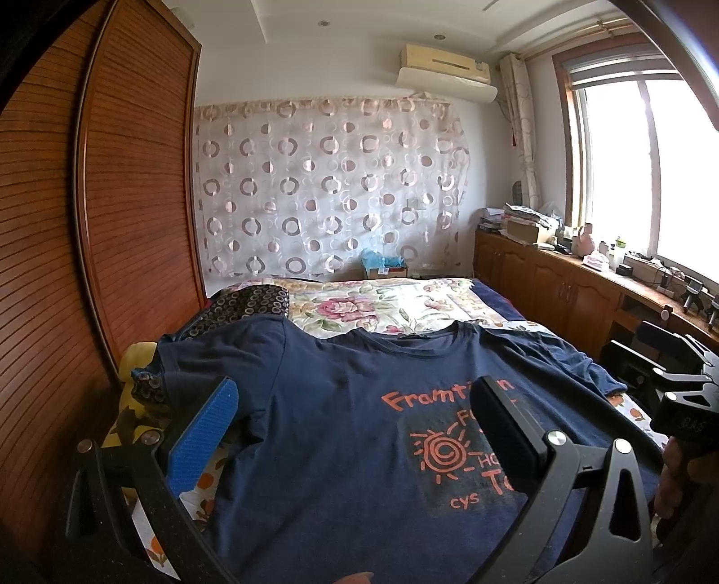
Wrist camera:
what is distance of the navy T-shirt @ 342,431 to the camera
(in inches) 10.7
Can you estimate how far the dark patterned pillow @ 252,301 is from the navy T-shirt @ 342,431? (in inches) 9.9
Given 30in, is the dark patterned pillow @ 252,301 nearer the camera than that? Yes.
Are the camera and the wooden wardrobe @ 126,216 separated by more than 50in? No.
